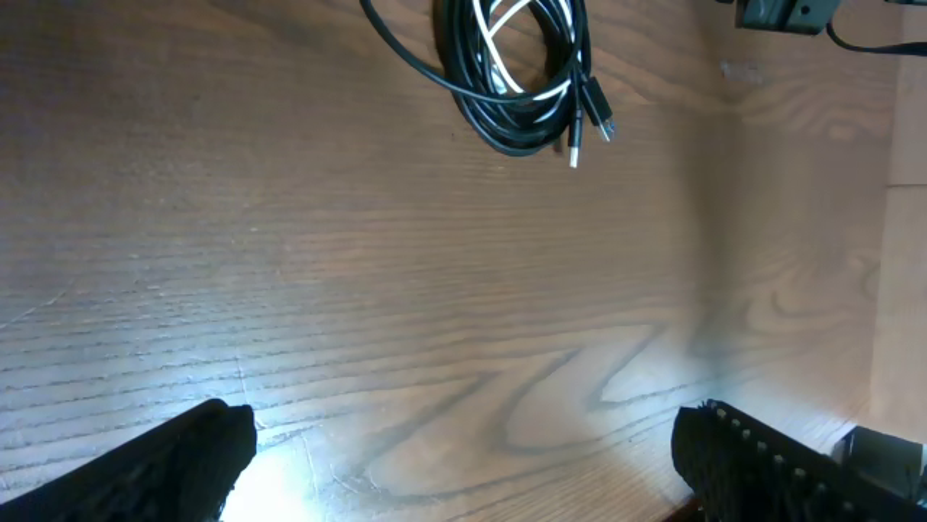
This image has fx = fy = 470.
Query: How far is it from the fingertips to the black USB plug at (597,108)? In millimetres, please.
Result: 257 mm.
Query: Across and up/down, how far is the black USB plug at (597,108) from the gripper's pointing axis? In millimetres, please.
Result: Right: 84 mm and up: 28 mm.
